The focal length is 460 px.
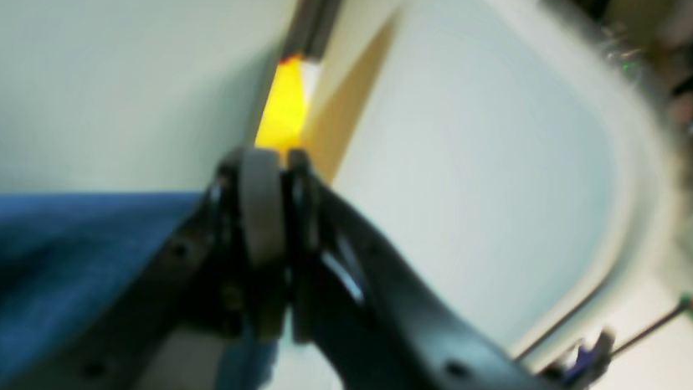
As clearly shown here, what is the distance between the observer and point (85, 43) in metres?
0.341

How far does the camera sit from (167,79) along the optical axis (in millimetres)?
373

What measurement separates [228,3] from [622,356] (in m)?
0.942

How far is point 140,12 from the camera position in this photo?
1.123 feet

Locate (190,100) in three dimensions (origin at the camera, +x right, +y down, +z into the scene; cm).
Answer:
(-13.6, -8.3, 38.7)

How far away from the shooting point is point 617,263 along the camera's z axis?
0.849 feet

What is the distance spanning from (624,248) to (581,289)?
0.030 m

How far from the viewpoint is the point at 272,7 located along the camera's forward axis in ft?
1.215

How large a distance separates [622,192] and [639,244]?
0.028 meters

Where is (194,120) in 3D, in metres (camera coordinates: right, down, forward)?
(-0.137, -0.066, 0.399)

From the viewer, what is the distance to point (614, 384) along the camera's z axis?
2.796 ft

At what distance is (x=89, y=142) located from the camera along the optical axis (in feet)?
1.246

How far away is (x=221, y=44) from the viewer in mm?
373

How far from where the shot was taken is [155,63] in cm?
36.4

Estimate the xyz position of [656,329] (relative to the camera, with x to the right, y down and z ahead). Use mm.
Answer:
(643, 284, 1051)

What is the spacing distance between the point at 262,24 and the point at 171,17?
73mm
